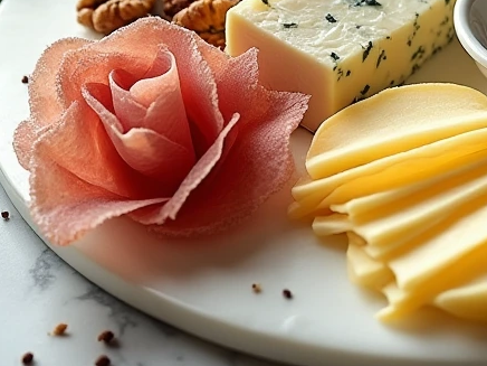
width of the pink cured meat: 8.4 cm
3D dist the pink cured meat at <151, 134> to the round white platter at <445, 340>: 10.4 cm
